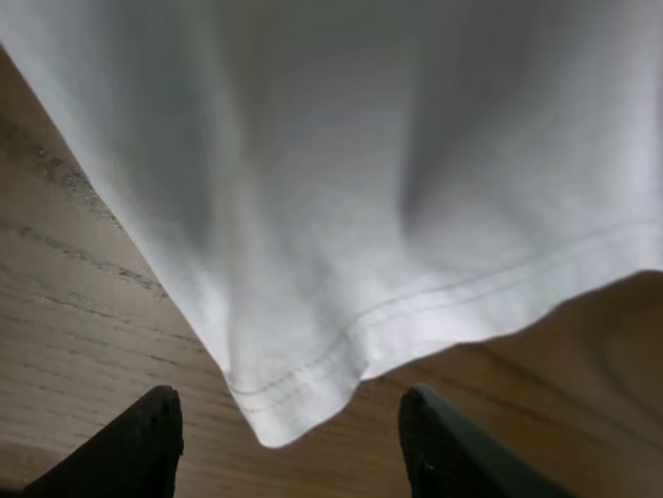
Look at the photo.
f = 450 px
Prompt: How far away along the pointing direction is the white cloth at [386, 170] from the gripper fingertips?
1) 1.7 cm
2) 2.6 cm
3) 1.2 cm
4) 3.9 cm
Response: 4)

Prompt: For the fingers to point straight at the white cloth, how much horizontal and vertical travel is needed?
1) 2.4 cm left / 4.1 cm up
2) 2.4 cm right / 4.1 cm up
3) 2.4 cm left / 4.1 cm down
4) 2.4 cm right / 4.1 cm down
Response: 2)

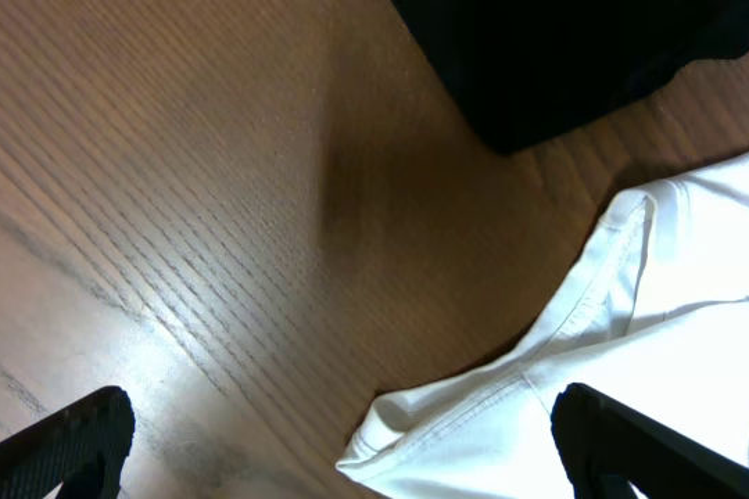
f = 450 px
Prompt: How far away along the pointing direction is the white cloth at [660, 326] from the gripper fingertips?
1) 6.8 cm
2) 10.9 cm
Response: 2)

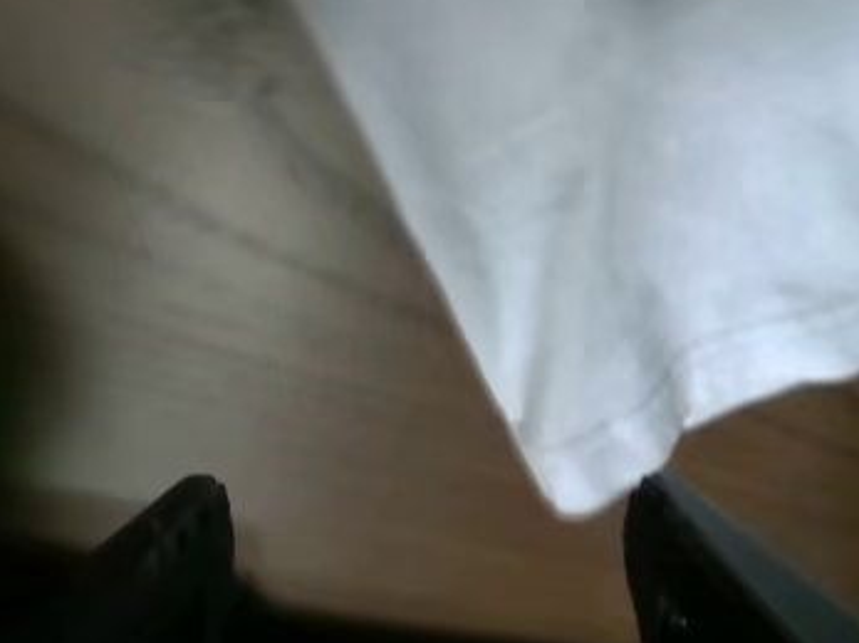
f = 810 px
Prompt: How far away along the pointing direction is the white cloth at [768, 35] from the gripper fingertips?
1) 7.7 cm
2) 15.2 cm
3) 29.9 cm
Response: 1)

